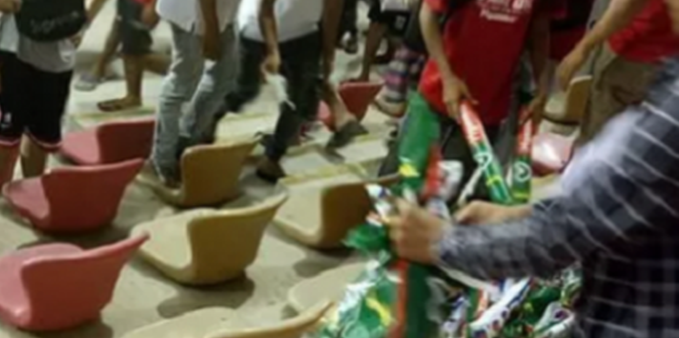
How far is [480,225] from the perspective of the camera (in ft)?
5.27

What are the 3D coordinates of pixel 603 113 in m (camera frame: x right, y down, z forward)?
(0.82, -0.17, 3.59)

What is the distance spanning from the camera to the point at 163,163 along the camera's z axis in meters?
4.34

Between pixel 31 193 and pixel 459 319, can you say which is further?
pixel 31 193

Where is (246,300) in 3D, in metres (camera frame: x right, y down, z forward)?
(-0.29, 0.41, 3.64)

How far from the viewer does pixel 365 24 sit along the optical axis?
7.05 meters

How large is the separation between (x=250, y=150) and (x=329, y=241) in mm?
553

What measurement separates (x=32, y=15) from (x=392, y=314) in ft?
6.16

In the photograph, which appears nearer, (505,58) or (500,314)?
(500,314)

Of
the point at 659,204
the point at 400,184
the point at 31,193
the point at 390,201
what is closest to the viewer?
the point at 659,204

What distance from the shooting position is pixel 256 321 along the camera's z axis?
3.35 m

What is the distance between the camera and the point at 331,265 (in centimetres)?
393

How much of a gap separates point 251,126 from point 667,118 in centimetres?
408

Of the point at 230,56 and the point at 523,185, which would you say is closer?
the point at 523,185

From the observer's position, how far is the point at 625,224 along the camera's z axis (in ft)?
4.57

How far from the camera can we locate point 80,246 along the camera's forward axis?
3884mm

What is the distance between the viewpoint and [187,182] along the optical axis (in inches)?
163

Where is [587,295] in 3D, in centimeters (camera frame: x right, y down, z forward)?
(33, 17, 155)

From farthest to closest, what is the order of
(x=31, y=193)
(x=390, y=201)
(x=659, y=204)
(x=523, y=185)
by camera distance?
(x=31, y=193) → (x=523, y=185) → (x=390, y=201) → (x=659, y=204)

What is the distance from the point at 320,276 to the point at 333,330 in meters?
0.52

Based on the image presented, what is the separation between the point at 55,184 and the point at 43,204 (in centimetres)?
21

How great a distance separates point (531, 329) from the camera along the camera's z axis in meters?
2.90

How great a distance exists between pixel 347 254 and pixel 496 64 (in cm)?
97
